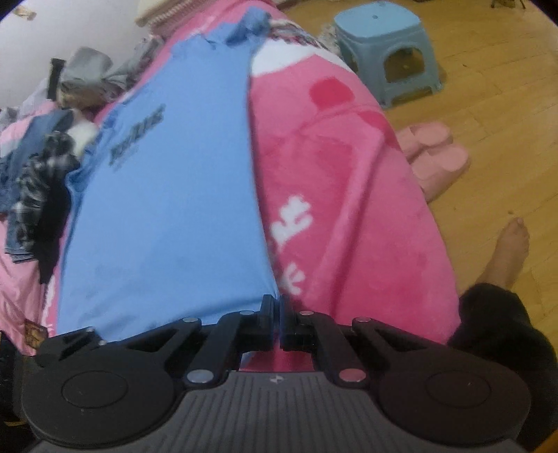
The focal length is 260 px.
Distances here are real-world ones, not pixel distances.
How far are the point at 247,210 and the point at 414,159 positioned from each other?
591 millimetres

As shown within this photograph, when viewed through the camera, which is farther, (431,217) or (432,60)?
(432,60)

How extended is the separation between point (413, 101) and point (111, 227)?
0.880 metres

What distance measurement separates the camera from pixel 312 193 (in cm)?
19.0

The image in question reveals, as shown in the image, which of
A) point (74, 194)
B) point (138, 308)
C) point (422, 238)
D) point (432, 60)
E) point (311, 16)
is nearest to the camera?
point (422, 238)

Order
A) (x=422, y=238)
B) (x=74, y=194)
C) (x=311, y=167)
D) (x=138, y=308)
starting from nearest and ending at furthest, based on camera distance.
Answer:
1. (x=422, y=238)
2. (x=311, y=167)
3. (x=138, y=308)
4. (x=74, y=194)

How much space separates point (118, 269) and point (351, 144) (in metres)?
0.289

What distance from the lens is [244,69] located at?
0.266 metres

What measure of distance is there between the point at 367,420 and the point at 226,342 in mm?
46

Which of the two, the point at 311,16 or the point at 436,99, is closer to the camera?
the point at 436,99

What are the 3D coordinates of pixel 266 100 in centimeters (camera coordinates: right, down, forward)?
(-1.1, -14.0, 23.9)

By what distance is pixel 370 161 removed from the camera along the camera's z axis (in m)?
0.184

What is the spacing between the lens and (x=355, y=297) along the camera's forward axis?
160 mm

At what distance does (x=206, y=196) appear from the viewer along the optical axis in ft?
0.753

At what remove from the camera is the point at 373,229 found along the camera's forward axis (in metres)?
0.170

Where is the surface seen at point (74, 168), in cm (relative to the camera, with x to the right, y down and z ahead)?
(-48.1, -16.6, 46.2)

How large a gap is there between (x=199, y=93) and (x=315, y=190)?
0.220 m

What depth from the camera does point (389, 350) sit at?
66 millimetres

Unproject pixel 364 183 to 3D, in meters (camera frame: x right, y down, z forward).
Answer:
(0.062, -0.039, 0.178)

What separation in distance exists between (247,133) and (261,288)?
0.143 meters

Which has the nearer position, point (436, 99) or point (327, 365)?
point (327, 365)

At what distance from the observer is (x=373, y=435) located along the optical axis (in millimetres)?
38

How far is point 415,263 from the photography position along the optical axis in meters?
0.159
